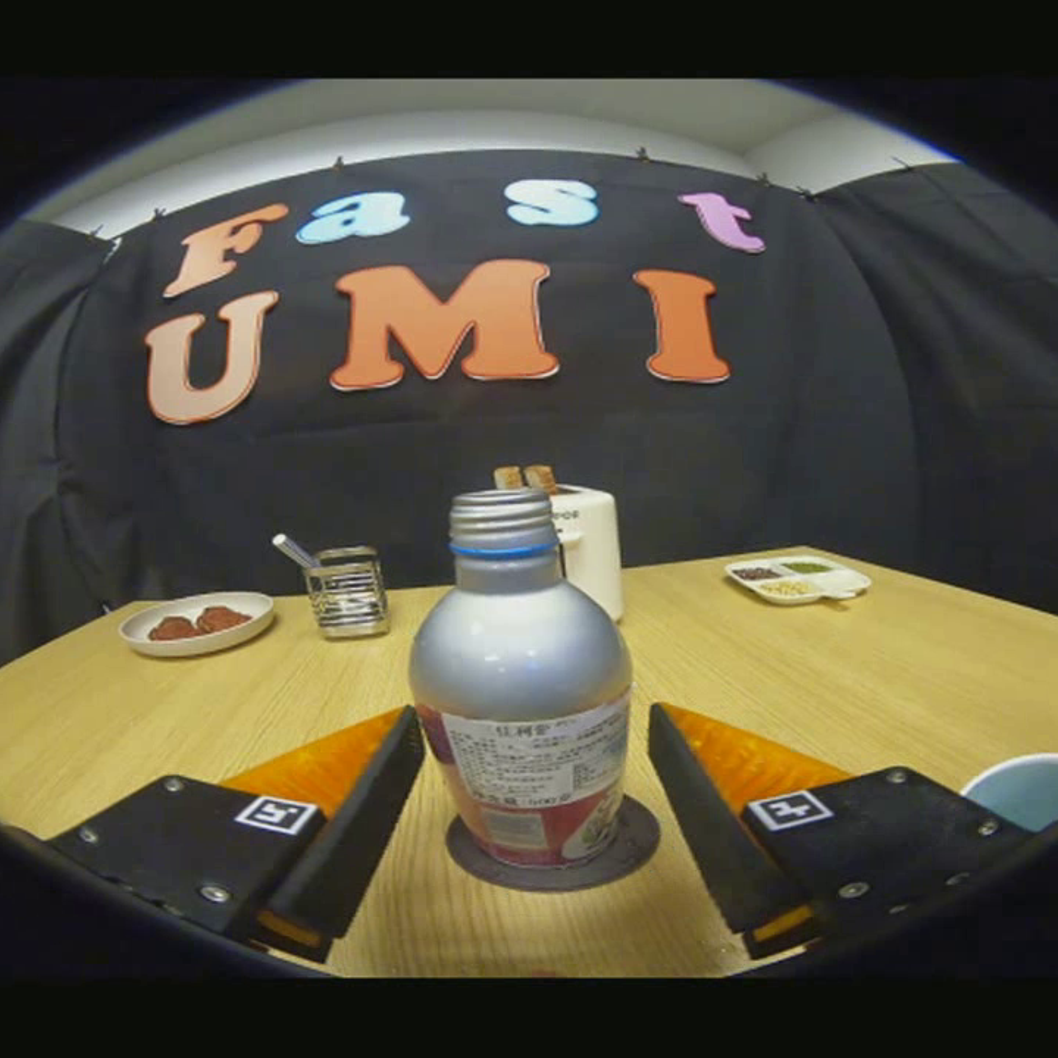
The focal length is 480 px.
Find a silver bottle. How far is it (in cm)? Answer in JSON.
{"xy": [522, 691], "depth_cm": 10.5}
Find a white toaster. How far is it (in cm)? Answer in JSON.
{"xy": [592, 547], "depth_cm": 39.1}
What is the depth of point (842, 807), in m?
0.06
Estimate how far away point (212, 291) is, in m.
0.55
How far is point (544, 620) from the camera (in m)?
0.11
